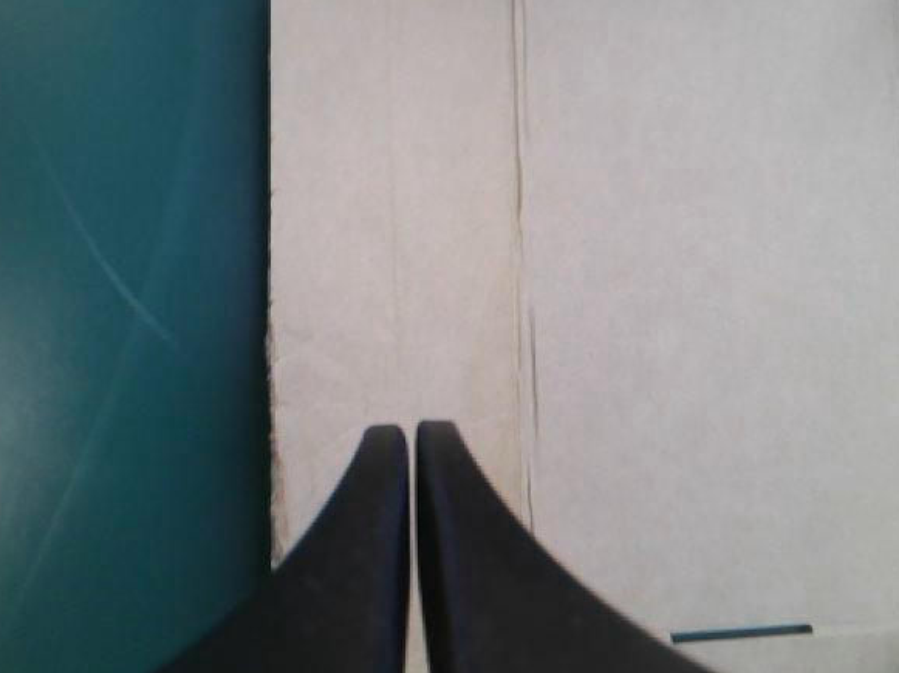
Operator: right or left: where does the smooth teal-green table cover at (71, 333) have to go to get to the box at (658, 286)?
Robot: right
Operator: If the gripper moves 0.3 m straight forward, do its fingertips overshoot the position level with the box at (658, 286)? True or false?
Robot: True
Operator: Is 0.3 m forward too far, in the sense that the gripper's fingertips would go past the smooth teal-green table cover at (71, 333)? True or false?
Robot: True
